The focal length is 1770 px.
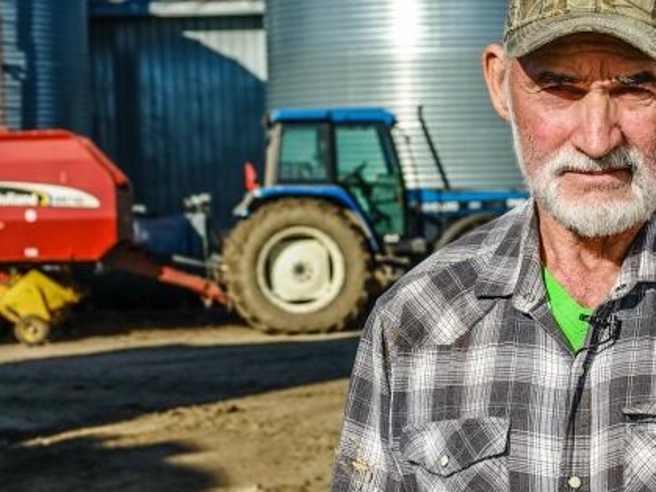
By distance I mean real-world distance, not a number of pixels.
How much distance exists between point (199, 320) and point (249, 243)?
300 centimetres

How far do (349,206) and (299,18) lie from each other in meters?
4.78

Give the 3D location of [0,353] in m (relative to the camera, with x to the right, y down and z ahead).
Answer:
(-3.09, 1.01, 16.99)

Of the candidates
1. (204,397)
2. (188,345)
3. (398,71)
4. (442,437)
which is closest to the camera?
(442,437)

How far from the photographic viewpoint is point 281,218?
17466 millimetres

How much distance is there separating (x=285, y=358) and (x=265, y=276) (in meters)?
2.17

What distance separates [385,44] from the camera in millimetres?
20945

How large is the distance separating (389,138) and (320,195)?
887 millimetres

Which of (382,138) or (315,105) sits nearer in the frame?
(382,138)

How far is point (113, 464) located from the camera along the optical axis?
10570 mm

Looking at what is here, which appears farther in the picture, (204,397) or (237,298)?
(237,298)

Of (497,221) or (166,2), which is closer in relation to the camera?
(497,221)

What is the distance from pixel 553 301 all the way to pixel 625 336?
5.8 inches

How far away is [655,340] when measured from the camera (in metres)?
2.50

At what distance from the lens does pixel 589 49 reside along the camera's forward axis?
99.6 inches

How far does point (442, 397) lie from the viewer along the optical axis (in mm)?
2593

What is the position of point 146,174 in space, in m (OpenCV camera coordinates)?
(-2.50, -0.98, 24.53)

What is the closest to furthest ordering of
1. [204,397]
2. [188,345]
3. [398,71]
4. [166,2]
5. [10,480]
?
[10,480]
[204,397]
[188,345]
[398,71]
[166,2]

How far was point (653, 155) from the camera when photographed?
101 inches

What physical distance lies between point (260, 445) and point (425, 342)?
8436 millimetres

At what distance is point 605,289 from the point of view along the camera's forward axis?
2605mm

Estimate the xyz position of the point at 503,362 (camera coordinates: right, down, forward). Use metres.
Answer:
(0.25, 0.17, 2.56)

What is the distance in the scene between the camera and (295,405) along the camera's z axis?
12.7 meters
